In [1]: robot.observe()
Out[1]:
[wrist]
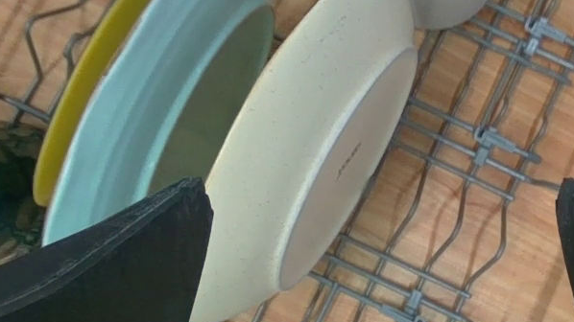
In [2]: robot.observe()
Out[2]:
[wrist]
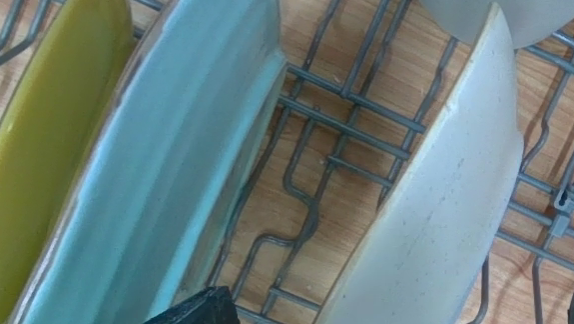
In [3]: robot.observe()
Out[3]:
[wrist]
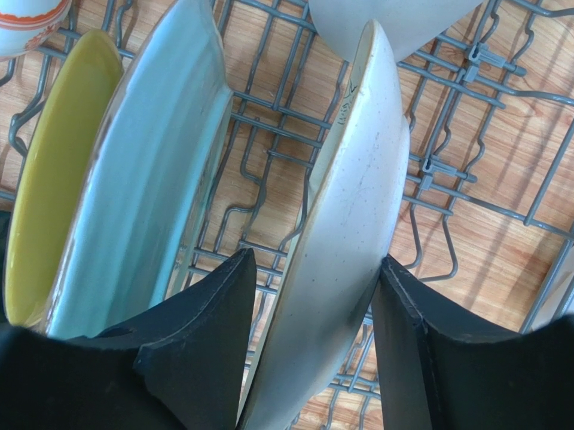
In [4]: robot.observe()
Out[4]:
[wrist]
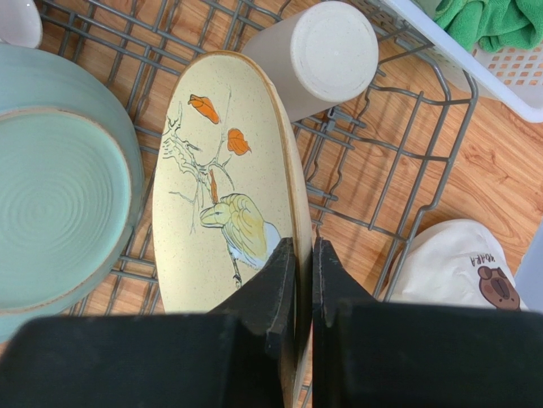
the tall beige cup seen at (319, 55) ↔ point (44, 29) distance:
0.23 m
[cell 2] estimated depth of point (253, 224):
0.32 m
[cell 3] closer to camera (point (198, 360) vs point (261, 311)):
Point (198, 360)
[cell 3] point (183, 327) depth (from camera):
0.08 m
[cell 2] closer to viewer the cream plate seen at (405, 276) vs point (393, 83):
The cream plate seen at (405, 276)
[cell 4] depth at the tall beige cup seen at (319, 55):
0.22 m
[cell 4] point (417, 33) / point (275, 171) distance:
0.22 m
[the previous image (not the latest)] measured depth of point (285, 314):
0.10 m
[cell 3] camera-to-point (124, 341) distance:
0.06 m
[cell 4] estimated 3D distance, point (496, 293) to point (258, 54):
0.34 m
